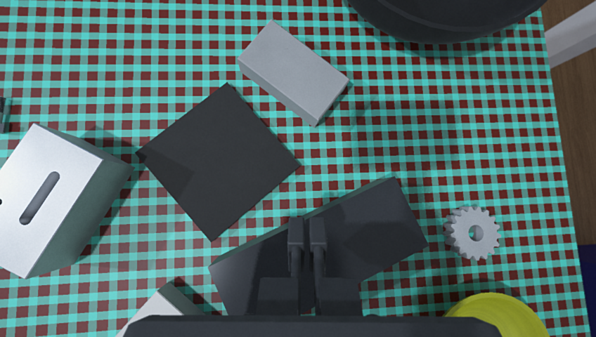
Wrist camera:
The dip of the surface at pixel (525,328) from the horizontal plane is 53 deg.
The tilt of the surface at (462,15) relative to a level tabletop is 39 deg.
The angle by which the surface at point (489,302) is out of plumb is 40 deg.
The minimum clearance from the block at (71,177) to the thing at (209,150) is 0.3in.
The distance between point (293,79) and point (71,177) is 5.6in.
